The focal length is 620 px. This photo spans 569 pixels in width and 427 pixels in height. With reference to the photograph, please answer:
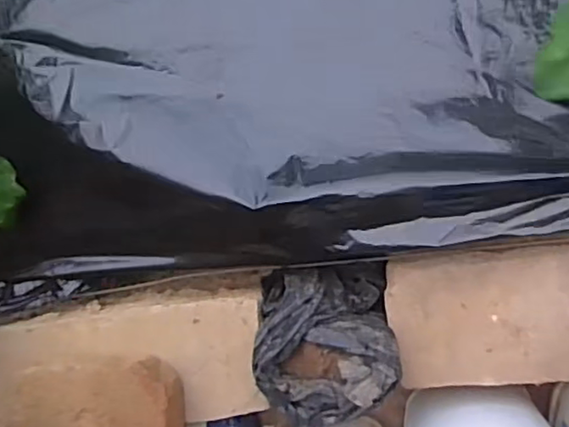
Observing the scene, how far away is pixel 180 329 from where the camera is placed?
0.580m

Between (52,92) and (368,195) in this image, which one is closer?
(368,195)

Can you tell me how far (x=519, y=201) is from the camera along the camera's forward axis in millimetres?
487

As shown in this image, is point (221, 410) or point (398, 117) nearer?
point (398, 117)

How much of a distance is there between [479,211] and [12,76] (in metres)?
0.423

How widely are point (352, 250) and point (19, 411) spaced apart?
1.059 feet

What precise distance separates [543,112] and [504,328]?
187 mm

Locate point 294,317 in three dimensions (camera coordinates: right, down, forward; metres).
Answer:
(0.011, 0.091, 0.541)

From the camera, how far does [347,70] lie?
538 millimetres

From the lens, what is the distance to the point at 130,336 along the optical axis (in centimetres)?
58.7

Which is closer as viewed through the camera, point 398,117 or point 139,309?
point 398,117

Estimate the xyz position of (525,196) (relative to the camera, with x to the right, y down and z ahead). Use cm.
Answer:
(19.4, -1.3, 48.5)

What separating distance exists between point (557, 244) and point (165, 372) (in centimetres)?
37.0

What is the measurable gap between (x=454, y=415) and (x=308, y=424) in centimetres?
13.5

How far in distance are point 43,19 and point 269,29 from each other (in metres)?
0.192

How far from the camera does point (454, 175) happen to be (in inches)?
19.68

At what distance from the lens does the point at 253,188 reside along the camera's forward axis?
1.692 ft

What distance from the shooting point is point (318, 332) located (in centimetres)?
52.8

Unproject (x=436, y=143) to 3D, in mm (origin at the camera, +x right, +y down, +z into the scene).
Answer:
(128, -57, 512)

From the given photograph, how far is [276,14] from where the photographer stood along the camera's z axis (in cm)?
54.7

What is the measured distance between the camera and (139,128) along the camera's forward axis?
541 millimetres
